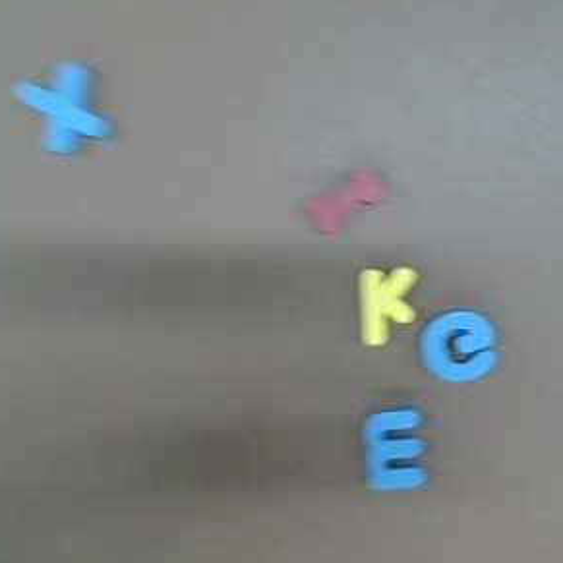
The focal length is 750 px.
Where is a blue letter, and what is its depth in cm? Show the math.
Pixel: (455, 341)
Endpoints: (420, 346), (492, 346)
Size in the image = 492 - 420 = 72 px
Actual size: about 3.1 cm
Depth = focal length * actual size / size in the image = 750 * 3.1 / 72 = 32.3 cm
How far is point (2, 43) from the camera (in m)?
0.320
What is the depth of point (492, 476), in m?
0.345
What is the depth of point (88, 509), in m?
0.355
